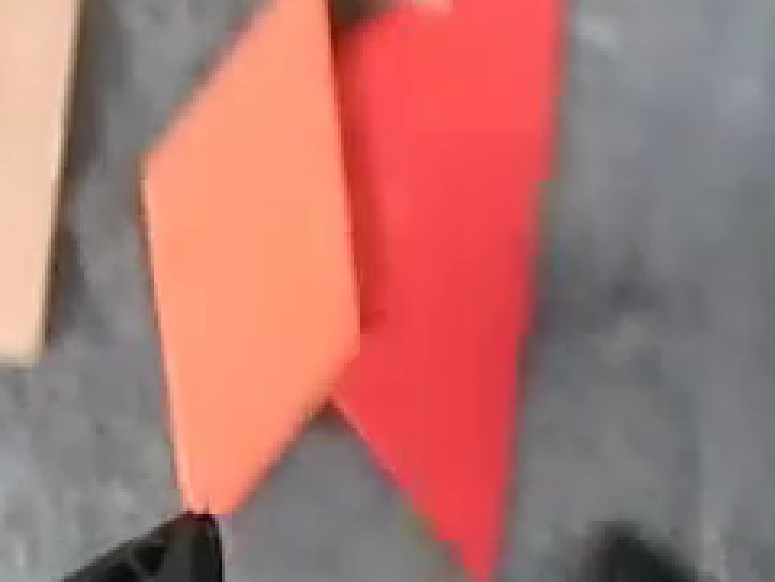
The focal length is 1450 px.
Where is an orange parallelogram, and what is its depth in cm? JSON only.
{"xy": [252, 258], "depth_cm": 19.0}
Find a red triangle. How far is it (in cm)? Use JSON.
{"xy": [461, 252], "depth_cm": 19.7}
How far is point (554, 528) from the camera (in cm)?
20.8
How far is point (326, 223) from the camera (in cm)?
19.0
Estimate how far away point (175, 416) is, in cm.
19.2
